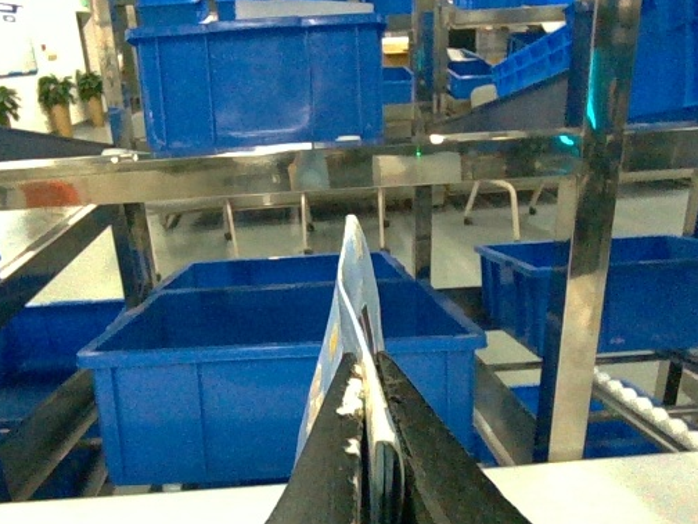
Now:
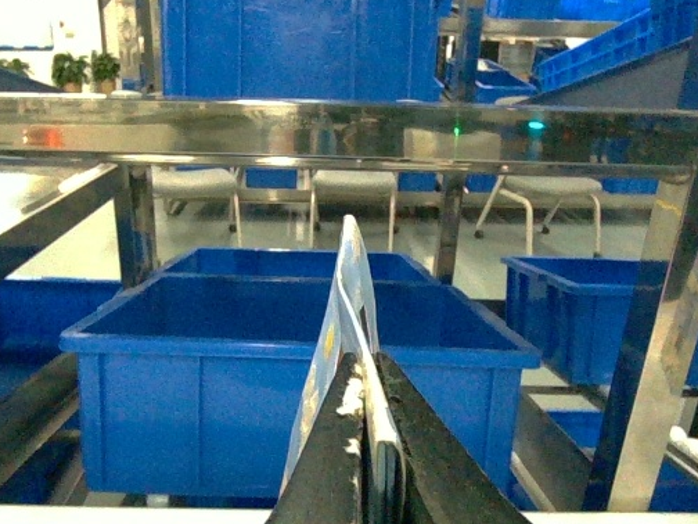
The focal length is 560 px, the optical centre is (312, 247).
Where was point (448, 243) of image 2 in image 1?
[425, 236]
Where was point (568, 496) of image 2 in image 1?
[524, 453]
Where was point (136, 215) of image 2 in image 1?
[133, 235]
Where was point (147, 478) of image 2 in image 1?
[162, 472]
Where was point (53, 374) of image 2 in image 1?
[72, 390]
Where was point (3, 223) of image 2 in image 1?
[17, 260]
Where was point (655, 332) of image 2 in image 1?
[567, 310]
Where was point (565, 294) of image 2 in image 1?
[528, 278]
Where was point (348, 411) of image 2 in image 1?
on the gripper
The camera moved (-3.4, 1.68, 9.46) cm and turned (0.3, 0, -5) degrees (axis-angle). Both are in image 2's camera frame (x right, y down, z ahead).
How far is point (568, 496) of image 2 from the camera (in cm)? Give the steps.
Match in image 1: (524, 453)
Lens distortion: small
Without the rotation = (524, 453) rotated by (-0.3, 0, 5) degrees = (506, 474)
Shift in x = 506 - 568 = -62 px
Pixels from centre = 506 - 312 = 194 px
Depth = (focal length · move right - pixels from centre · move ahead) / shift = (560 · (-3.4) - 194 · 9.46) / (-62) = (-1904 - 1835.24) / (-62) = -3739.24 / (-62) = 60.3 cm
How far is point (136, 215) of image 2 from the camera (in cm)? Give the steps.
Match in image 1: (133, 235)
Lens distortion: small
Without the rotation = (133, 235) rotated by (-0.3, 0, 5) degrees = (135, 222)
Shift in y = 222 - 215 = 7 px, too small to triangulate
Depth by eye ≈ 117.5 cm
